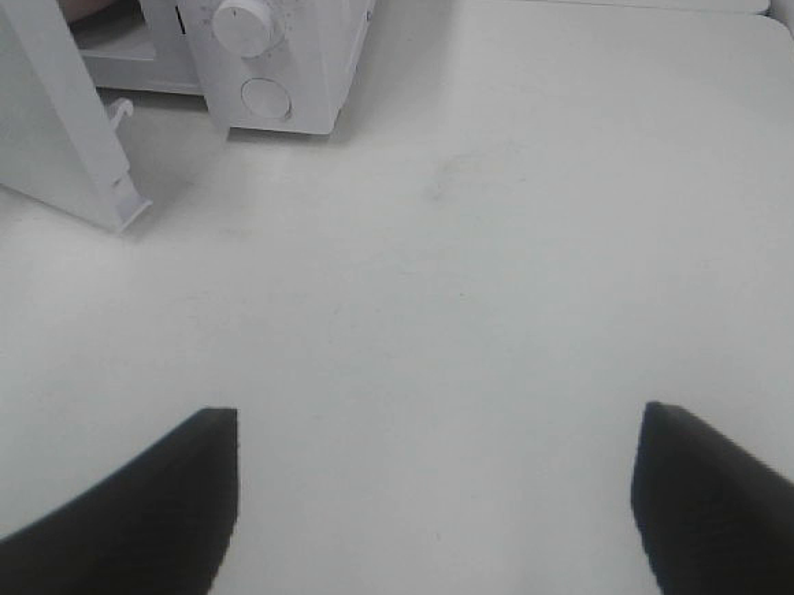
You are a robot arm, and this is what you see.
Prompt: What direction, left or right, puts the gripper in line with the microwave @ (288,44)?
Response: left

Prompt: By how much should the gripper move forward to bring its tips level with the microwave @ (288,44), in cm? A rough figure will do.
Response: 39 centimetres

